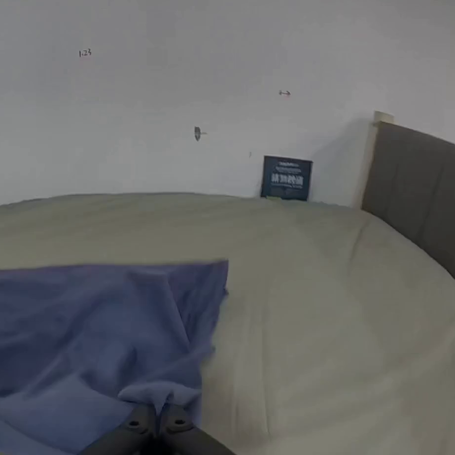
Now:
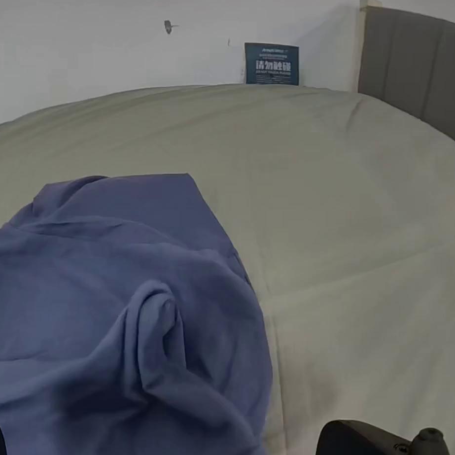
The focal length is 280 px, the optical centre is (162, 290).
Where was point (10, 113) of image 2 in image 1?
[38, 189]
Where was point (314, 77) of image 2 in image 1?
[323, 191]
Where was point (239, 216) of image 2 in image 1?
[253, 373]
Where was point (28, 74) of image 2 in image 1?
[61, 155]
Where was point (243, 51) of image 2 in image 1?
[262, 164]
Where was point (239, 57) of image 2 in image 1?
[258, 169]
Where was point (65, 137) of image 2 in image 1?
[97, 246]
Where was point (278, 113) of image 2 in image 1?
[290, 248]
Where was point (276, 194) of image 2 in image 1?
[284, 351]
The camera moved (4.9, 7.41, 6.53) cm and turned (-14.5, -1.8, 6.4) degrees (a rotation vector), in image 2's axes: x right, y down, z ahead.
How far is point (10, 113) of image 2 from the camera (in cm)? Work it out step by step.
Same point in image 1: (38, 189)
Lens distortion: too large to triangulate
Depth ~ 74.0 cm
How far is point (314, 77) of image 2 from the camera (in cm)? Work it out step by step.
Same point in image 1: (323, 191)
Lens distortion: too large to triangulate
Depth ~ 65.0 cm
